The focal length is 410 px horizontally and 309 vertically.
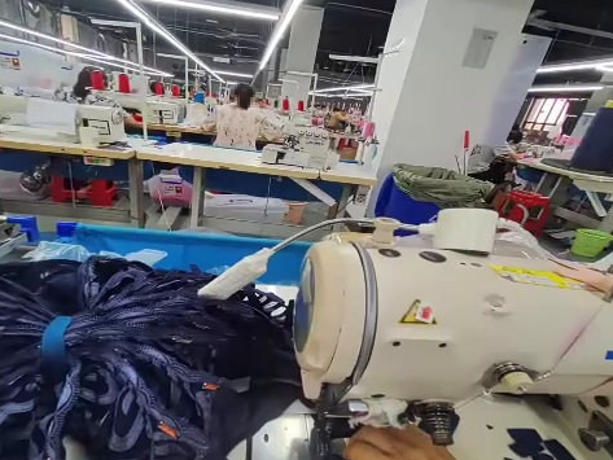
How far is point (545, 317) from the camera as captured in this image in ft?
0.750

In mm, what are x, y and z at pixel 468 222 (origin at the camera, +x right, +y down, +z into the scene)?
(116, -6, 300)

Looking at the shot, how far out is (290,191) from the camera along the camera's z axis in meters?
2.358

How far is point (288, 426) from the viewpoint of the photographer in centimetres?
35.6

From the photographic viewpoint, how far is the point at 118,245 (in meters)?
0.851

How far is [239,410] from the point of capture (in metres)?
0.356

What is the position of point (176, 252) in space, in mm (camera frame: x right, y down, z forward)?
(-274, 66, 856)

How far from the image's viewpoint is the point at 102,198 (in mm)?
3445

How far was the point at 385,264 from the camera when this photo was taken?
9.46 inches

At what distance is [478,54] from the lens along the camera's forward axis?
2.564m

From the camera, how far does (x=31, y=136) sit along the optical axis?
1952mm

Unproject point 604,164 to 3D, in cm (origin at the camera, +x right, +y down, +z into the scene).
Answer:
(38.8, -11.1, 55.6)
